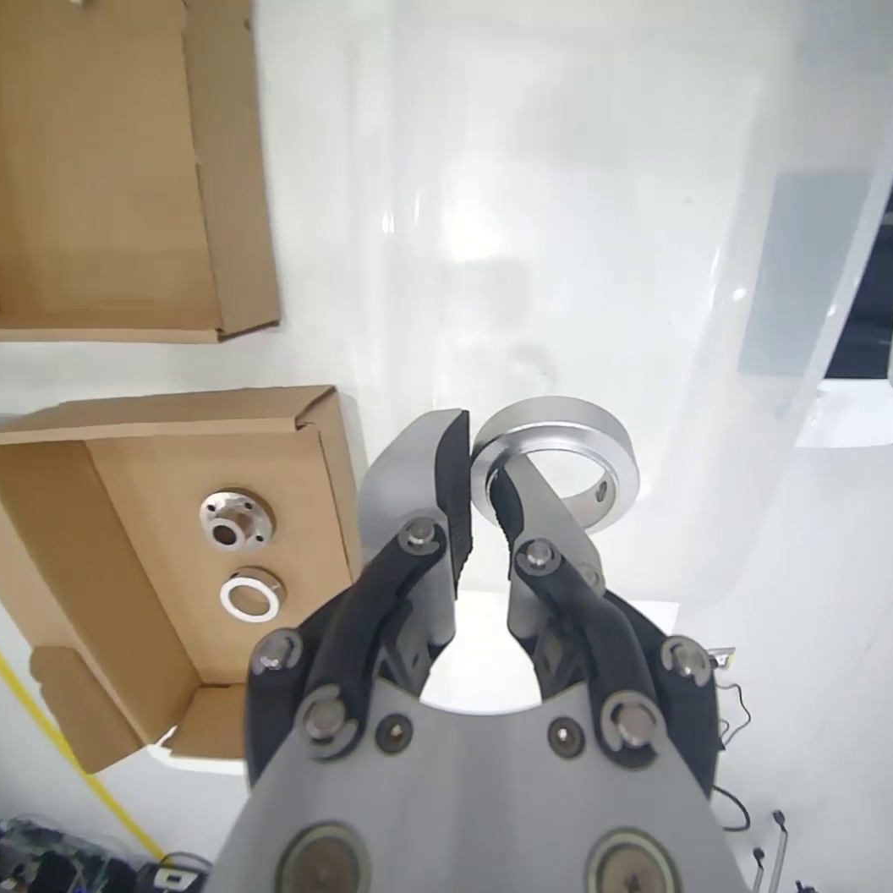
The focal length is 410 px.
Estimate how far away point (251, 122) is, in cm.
20.1
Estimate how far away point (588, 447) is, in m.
0.117
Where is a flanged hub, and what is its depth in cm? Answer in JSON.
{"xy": [236, 521], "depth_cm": 29.6}
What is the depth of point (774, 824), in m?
1.651
